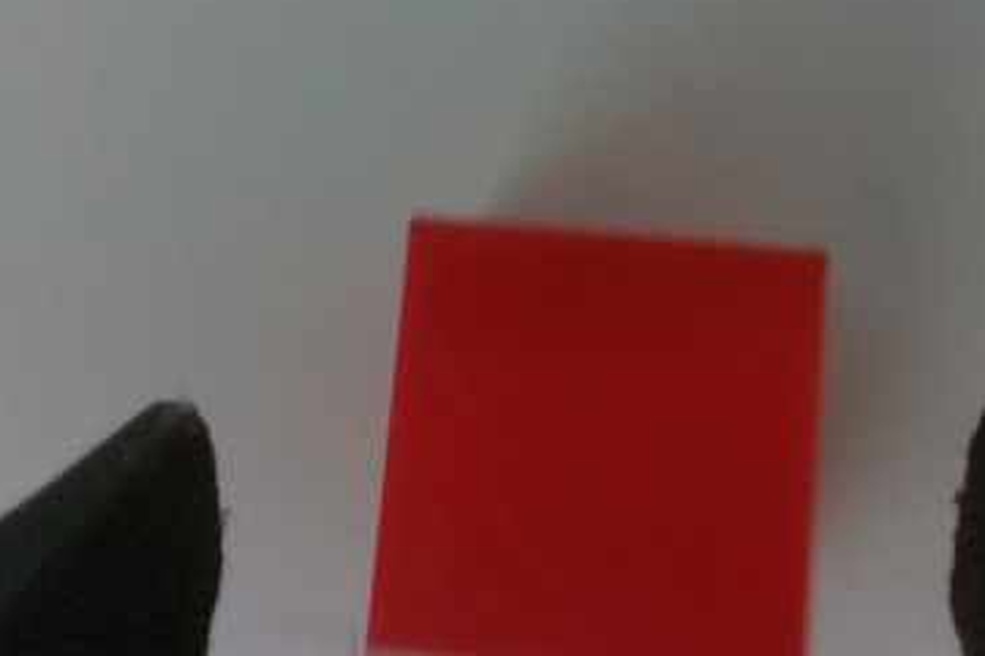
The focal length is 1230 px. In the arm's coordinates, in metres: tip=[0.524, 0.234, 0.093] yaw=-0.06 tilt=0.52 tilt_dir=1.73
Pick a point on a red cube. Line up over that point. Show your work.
Red cube: at (602, 434)
Where the gripper would land: (604, 469)
Error right in the image ≈ 0.001 m
Error up in the image ≈ 0.004 m
Image right, in the arm's axes = (cos(yaw), sin(yaw)) = (cos(-0.06), sin(-0.06)) = (0.998, -0.060)
Image up, in the arm's axes = (-sin(yaw), cos(yaw)) = (0.060, 0.998)
Move = error right × image right + error up × image up = 0.001 × (0.998, -0.060) + 0.004 × (0.060, 0.998) = (0.001, 0.004) m
New position = tip + move = (0.524, 0.234) + (0.001, 0.004) = (0.525, 0.238) m
Distance to move = √(0.001² + 0.004²) = 0.004 m
Lined up before moving (within 0.02 m)? 0.004 < 0.02, so yes
